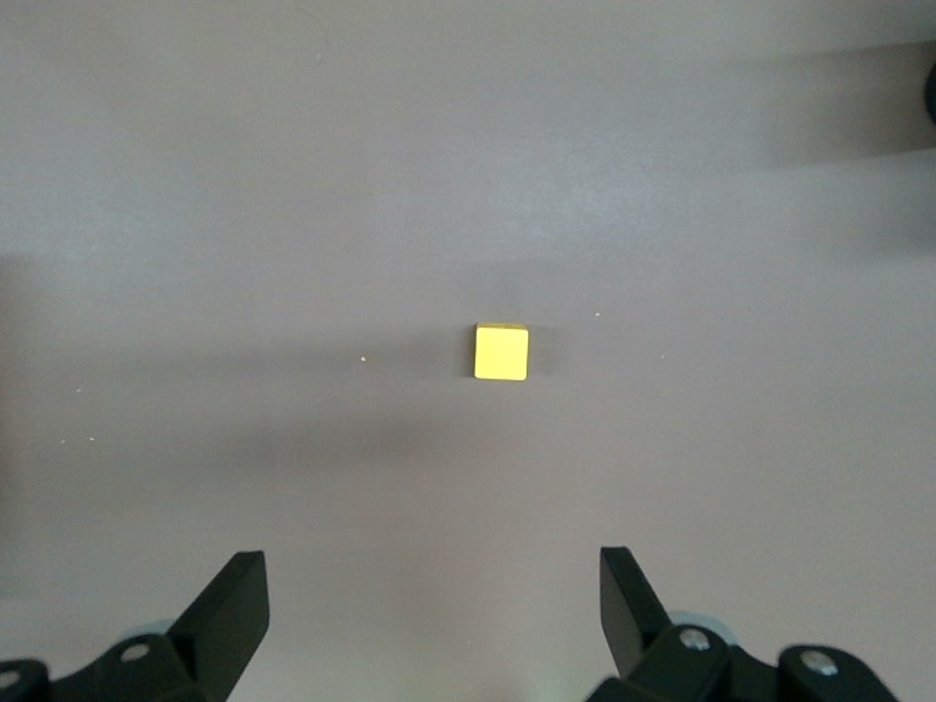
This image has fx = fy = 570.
**Question:** Test: the yellow block width greater than 3 centimetres?
**Answer:** Yes.

**Question:** I want to know how far the yellow block is from the camera. I need it in cm.
**Answer:** About 54.0 centimetres.

